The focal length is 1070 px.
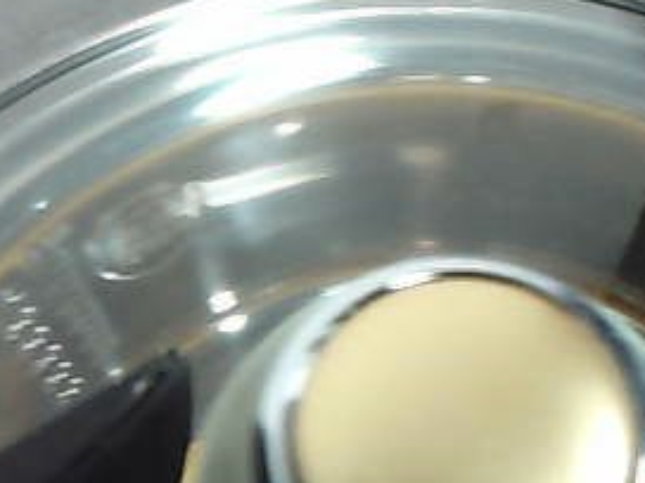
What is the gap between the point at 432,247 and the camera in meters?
0.24

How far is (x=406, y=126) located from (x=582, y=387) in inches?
4.61

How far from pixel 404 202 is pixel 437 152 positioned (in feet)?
0.04

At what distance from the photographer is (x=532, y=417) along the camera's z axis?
12.2 cm

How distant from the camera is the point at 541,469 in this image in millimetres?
119

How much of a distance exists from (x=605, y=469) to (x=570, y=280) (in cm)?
12.9

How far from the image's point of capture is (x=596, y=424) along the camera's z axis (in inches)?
4.77

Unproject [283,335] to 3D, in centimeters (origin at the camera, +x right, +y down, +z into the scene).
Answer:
(-0.5, 1.2, 13.8)

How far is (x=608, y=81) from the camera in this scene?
0.22 metres

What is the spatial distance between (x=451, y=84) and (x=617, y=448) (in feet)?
0.41

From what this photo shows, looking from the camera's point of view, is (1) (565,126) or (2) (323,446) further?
(1) (565,126)

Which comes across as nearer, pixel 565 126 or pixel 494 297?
pixel 494 297

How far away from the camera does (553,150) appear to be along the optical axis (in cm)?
23.2

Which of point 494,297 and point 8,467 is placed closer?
point 8,467

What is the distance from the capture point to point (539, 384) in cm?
12.4

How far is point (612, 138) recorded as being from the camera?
0.746ft

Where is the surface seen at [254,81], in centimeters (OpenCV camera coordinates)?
(-1.4, -3.3, 22.2)
